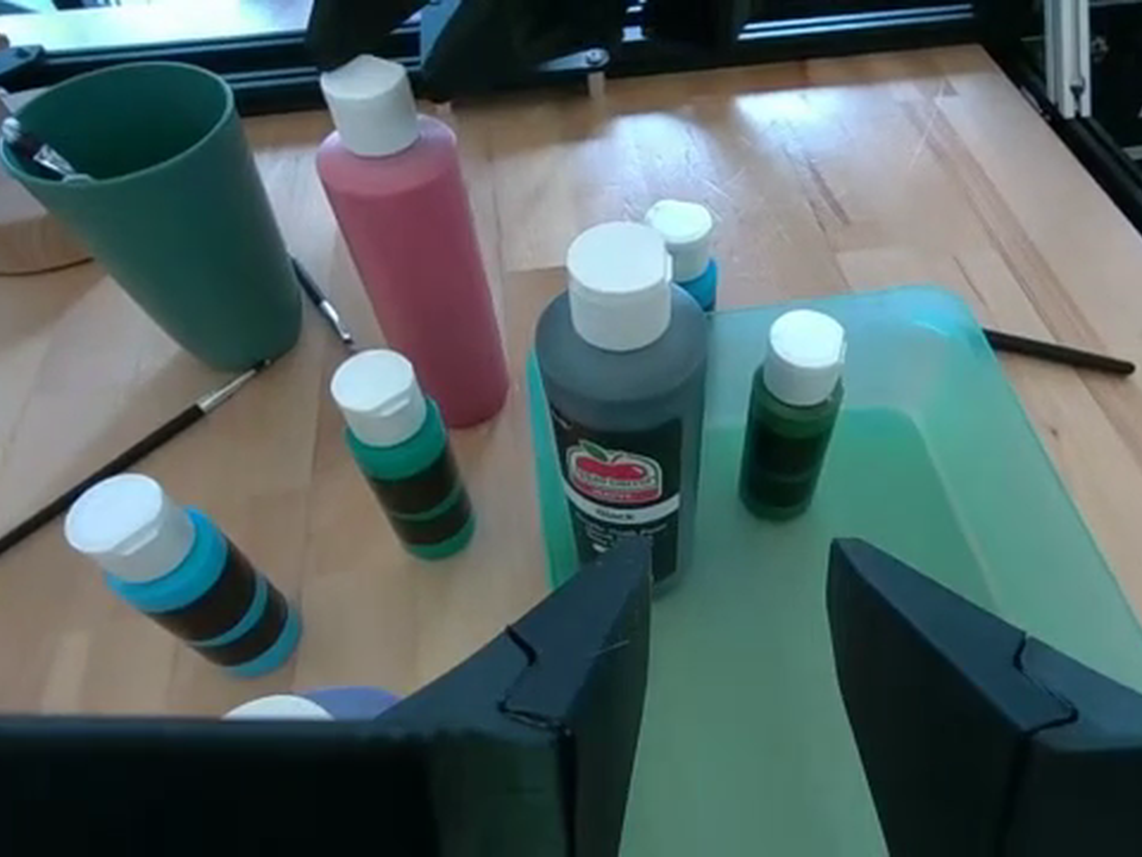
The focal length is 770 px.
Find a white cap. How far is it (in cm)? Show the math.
Location: (127, 527)
Edges: (90, 490), (169, 570)
Span in the image = √((169 - 90)² + (570 - 490)²) = 112 px
Actual span ≈ 3.2 cm
Distance from the camera = focal length · actual span / span in the image = 770 · 3.2 / 112 = 22.0 cm
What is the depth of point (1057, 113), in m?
0.52
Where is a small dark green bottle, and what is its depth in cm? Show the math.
Location: (798, 377)
Edges: (751, 408), (833, 422)
Span in the image = √((833 - 751)² + (422 - 408)²) = 83 px
Actual span ≈ 3.1 cm
Distance from the camera = focal length · actual span / span in the image = 770 · 3.1 / 83 = 28.8 cm
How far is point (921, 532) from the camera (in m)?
0.34
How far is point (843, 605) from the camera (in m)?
0.10
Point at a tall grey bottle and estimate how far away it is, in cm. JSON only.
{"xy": [624, 324], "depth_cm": 19.7}
